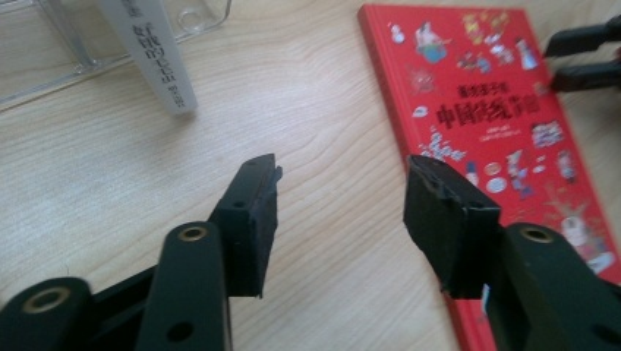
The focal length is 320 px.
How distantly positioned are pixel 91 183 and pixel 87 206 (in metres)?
0.011

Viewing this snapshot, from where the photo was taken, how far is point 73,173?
0.150m

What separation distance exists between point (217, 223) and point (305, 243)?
0.363 ft

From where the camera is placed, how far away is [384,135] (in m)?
0.217

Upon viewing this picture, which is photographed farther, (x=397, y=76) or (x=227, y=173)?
(x=397, y=76)

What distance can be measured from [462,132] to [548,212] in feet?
0.315

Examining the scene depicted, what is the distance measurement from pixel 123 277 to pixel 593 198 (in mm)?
347

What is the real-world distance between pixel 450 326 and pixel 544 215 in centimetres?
11.7

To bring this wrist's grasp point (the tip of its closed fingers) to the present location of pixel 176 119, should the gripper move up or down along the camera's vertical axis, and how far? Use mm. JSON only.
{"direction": "up", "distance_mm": 32}

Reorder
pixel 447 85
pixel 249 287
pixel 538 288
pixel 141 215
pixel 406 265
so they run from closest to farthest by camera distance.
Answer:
pixel 538 288 → pixel 249 287 → pixel 141 215 → pixel 406 265 → pixel 447 85

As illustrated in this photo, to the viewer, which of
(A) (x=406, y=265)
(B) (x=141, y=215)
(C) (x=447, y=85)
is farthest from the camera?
(C) (x=447, y=85)

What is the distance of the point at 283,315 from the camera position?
168 mm

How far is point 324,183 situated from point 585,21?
1.212 feet

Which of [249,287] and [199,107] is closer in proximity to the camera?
[249,287]

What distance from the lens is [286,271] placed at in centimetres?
17.4

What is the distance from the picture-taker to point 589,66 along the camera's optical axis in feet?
0.827

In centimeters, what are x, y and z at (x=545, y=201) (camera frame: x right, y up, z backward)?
(18.2, -2.0, -24.3)

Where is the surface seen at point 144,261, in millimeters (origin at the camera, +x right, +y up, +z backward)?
(-80, -41, -152)

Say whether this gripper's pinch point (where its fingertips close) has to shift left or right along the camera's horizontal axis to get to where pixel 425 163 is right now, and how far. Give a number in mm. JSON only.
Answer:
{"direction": "right", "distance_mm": 27}

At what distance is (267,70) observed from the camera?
0.646 feet

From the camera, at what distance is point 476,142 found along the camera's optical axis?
0.757 ft

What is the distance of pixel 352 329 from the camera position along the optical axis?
0.179m

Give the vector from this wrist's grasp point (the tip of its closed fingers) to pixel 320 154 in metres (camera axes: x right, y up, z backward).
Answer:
(-0.004, 0.015, -0.085)

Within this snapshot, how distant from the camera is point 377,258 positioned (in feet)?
0.639

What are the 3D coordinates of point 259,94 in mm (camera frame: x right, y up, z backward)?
(-30, 49, -192)

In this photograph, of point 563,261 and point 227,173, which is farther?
point 227,173

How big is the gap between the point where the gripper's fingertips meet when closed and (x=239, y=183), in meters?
0.038
